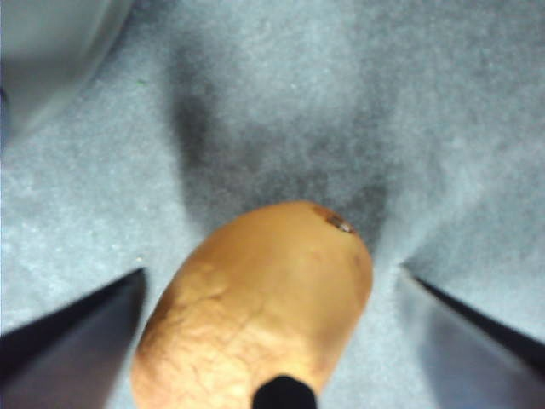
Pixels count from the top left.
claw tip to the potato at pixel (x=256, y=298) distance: 22 millimeters.
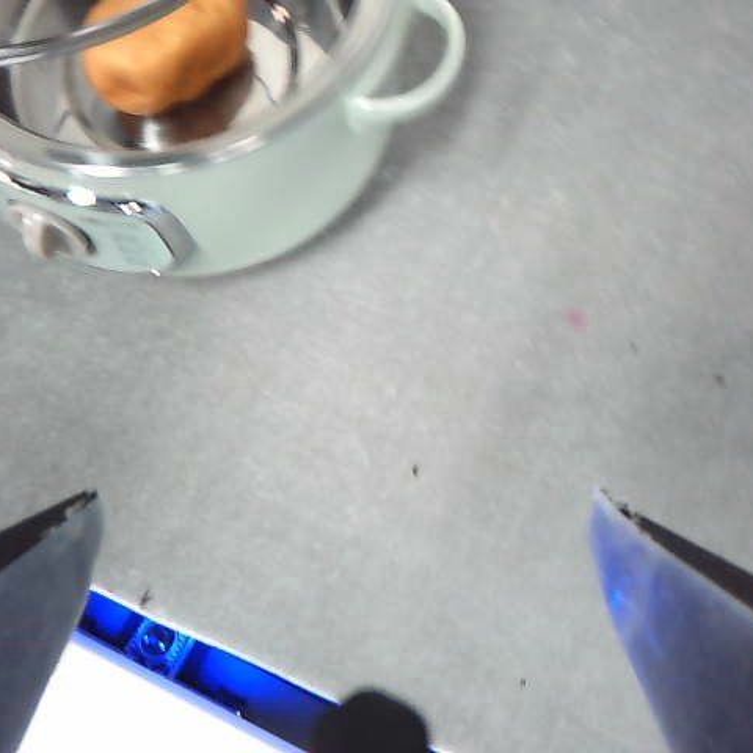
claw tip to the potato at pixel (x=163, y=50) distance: 301 millimeters.
